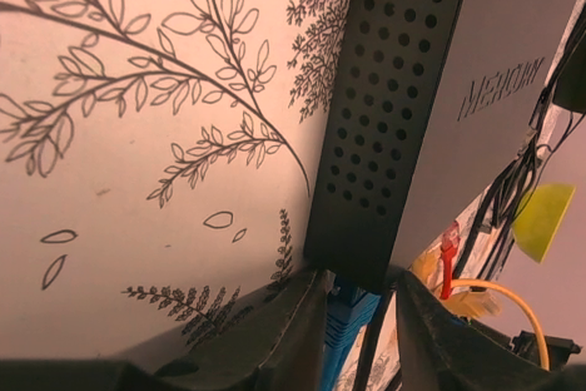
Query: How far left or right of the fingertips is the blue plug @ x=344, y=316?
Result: Left by 0.4 cm.
